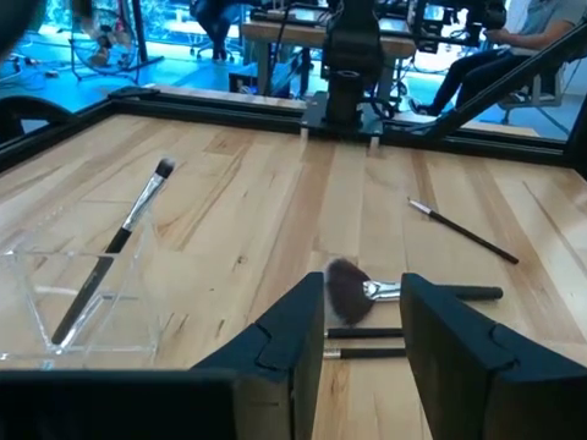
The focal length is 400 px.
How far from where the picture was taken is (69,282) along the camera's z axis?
12.93 inches

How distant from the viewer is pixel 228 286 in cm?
33.0

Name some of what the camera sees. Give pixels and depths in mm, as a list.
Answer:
- fan brush (356, 291): 315 mm

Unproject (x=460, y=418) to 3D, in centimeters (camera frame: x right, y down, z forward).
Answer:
(3.0, 3.6, 6.8)

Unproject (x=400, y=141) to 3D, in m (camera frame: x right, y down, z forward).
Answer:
(0.168, -0.123, 0.610)

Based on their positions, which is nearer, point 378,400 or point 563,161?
point 378,400

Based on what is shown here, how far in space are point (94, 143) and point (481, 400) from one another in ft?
1.988

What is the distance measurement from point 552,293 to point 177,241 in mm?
342

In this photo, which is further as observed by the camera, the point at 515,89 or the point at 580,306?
the point at 515,89

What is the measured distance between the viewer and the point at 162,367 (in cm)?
26.2

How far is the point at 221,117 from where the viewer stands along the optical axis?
2.146 ft

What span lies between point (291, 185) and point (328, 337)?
24.1 cm

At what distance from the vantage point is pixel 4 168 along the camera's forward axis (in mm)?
486

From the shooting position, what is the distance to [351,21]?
517mm

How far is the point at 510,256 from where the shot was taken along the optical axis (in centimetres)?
37.0

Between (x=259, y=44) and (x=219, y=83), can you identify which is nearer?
(x=259, y=44)

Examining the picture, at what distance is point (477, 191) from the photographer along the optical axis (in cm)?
49.4

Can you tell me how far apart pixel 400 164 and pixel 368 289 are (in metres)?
0.291
